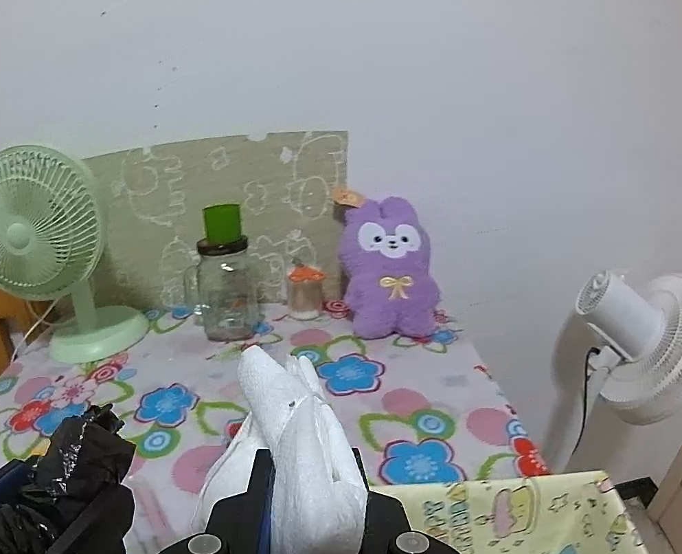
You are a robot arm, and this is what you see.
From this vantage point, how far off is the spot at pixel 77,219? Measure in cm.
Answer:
around 44.0cm
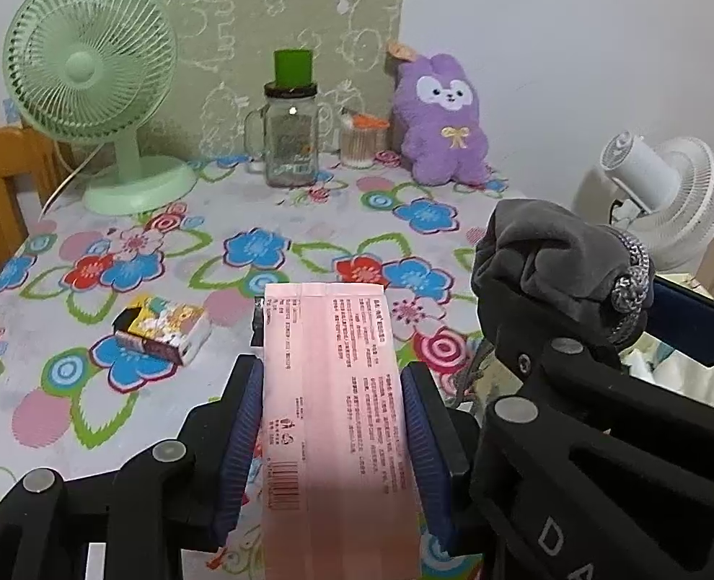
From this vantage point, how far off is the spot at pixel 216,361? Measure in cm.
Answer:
around 34.3cm
